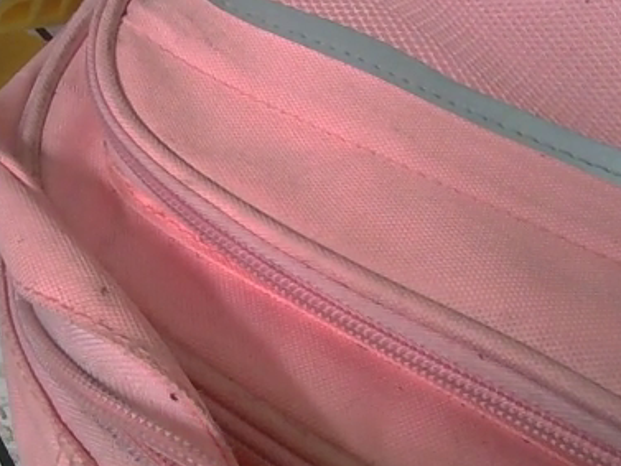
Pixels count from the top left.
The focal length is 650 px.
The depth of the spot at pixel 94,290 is 4.3in.
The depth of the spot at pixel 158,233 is 5.4in.
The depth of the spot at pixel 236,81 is 6.1in.
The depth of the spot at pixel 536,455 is 4.5in.
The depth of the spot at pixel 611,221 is 5.4in.
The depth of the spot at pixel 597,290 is 5.0in.
